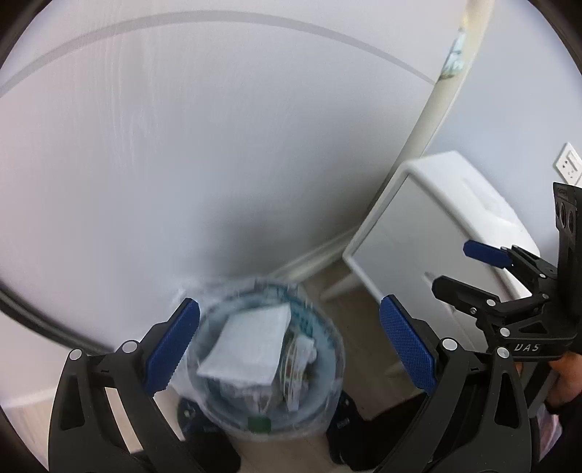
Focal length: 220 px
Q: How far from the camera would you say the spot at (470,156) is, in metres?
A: 0.412 metres.
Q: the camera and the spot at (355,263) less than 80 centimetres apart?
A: Yes.
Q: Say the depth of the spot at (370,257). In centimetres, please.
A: 45.1 centimetres.
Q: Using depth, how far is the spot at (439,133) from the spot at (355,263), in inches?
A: 16.4 inches.
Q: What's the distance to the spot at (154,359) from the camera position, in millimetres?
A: 60 millimetres.
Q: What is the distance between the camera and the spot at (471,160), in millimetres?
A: 413 millimetres.
